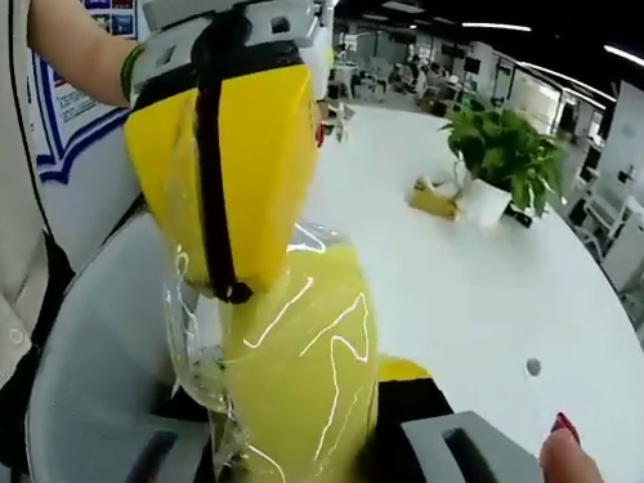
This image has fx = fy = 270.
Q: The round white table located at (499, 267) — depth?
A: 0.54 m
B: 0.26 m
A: A: 0.54 m
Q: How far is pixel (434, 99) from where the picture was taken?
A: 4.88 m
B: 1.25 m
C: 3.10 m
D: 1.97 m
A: A: 4.88 m
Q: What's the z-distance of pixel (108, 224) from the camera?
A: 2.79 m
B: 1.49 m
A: B: 1.49 m
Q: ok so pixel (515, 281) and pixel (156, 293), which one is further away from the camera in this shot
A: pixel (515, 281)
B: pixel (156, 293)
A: A: pixel (515, 281)
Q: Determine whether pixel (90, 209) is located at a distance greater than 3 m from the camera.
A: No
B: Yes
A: A: No
